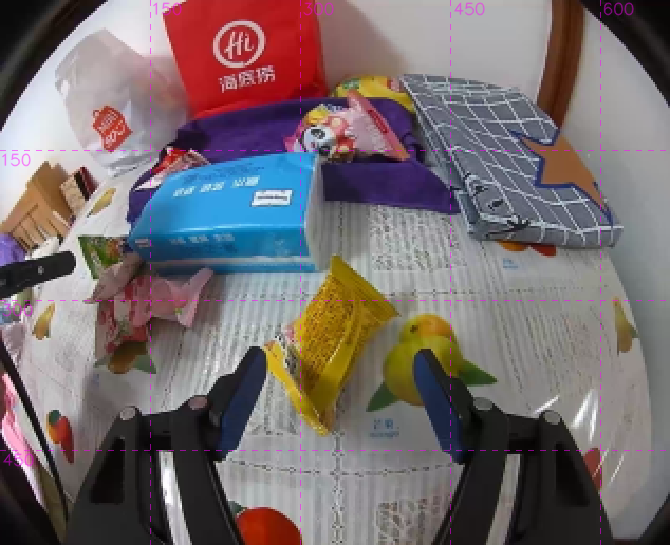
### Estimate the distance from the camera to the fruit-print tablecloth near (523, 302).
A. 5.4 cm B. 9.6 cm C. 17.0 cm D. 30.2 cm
C

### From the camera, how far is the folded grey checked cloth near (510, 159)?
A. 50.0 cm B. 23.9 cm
B

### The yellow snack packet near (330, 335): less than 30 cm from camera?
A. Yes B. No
A

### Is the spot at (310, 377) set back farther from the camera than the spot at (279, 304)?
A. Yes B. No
B

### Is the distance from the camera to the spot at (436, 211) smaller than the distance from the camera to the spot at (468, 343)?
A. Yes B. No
B

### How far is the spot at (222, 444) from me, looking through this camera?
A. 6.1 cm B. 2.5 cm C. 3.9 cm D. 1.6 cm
A

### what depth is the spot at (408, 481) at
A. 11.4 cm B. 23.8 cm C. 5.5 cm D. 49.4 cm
A

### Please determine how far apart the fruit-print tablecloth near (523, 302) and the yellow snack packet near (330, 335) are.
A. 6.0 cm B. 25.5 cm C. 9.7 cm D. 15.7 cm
D

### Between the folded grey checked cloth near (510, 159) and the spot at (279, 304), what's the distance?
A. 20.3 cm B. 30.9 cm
B

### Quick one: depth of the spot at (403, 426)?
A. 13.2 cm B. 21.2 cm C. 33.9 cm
A

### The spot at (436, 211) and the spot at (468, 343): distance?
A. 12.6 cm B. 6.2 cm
A

